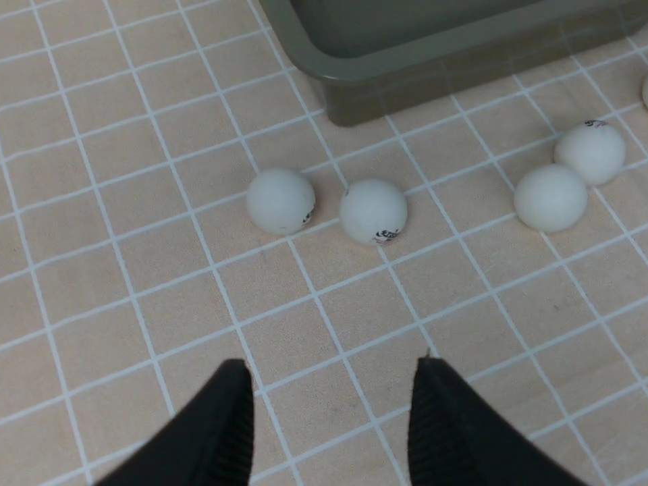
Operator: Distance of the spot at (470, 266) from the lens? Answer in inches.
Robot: 14.3 in
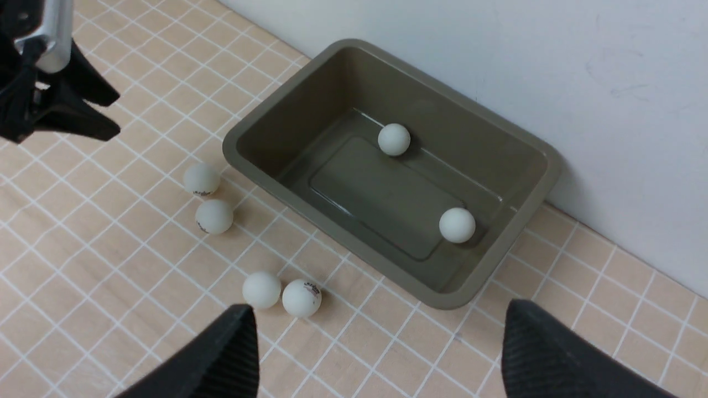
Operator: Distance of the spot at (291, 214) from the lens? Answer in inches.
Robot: 23.3 in
